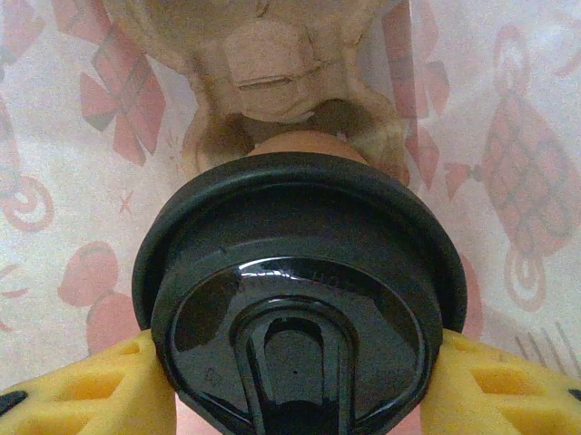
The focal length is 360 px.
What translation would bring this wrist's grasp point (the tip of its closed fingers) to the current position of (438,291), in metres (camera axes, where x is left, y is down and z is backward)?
(-0.038, -0.016, -0.001)

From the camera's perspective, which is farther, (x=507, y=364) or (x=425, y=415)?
(x=425, y=415)

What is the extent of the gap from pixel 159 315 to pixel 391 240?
0.175 ft

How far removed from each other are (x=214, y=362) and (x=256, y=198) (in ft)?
0.128

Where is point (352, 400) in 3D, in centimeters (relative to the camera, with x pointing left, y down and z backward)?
(-1.5, 4.4, -8.5)

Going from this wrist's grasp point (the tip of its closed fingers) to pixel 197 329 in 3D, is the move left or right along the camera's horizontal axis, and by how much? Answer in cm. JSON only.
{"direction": "left", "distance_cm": 2.2}

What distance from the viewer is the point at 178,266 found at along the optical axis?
7.4cm

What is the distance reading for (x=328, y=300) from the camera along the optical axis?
0.071 meters

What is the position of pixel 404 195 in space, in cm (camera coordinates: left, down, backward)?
(-2.5, -0.5, -7.9)

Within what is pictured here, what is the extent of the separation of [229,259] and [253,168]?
0.021 m

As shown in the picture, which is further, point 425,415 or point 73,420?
point 425,415

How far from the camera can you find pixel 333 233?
6.9cm

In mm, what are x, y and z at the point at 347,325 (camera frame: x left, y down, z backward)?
(-12, 23, -74)

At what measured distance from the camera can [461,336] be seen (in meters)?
0.085

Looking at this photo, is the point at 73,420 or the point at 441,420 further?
the point at 441,420

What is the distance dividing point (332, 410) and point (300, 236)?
1.92 inches

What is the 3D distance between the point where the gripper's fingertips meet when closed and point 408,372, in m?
0.029

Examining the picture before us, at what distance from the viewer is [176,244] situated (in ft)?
0.275

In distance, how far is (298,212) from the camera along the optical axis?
73 millimetres

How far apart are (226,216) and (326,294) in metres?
0.027

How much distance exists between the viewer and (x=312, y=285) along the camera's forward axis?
69 millimetres

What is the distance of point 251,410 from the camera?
88 millimetres

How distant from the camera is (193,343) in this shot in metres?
0.079

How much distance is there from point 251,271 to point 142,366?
34 millimetres
